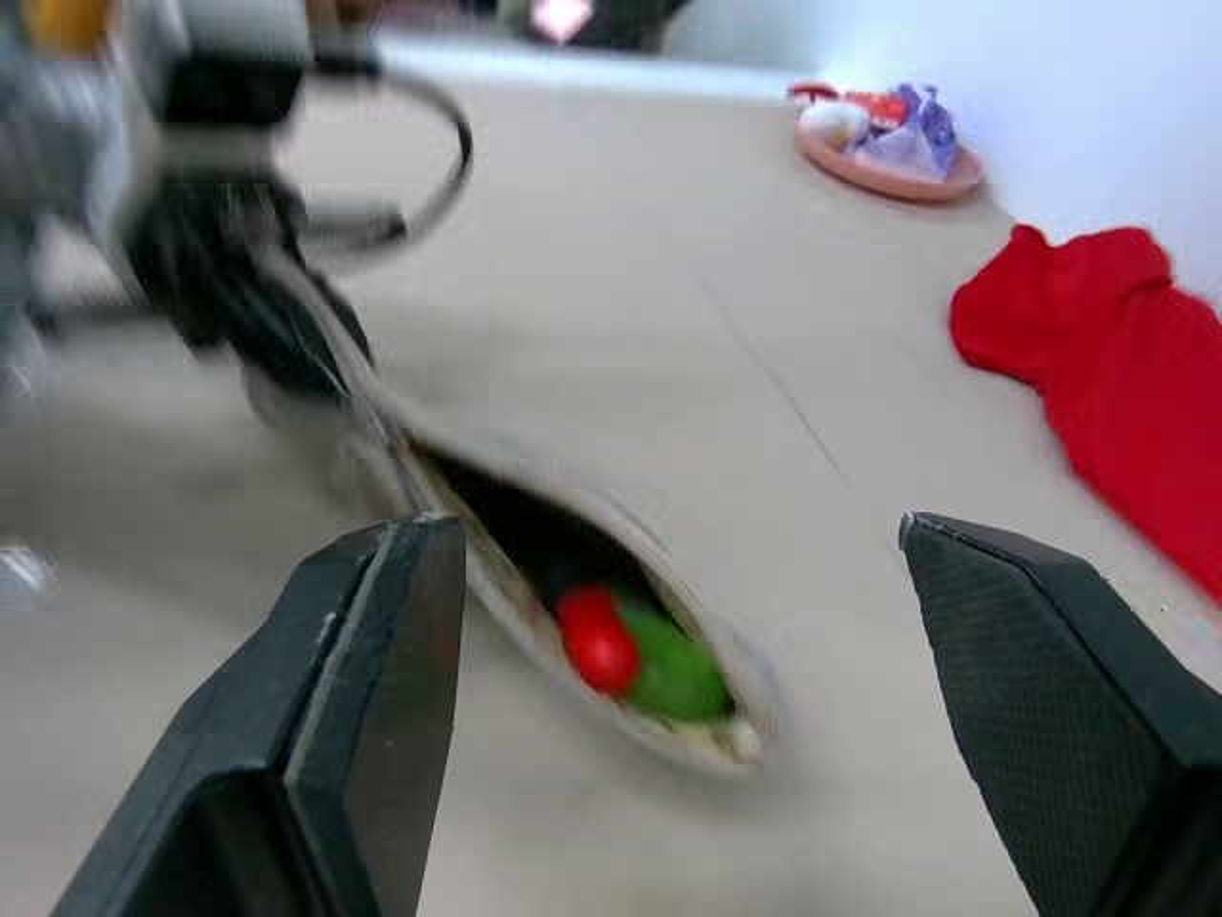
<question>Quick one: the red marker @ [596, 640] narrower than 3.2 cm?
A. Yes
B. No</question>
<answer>A</answer>
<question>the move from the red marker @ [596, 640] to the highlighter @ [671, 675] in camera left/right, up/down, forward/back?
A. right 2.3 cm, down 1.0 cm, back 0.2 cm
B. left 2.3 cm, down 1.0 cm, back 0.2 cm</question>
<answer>A</answer>
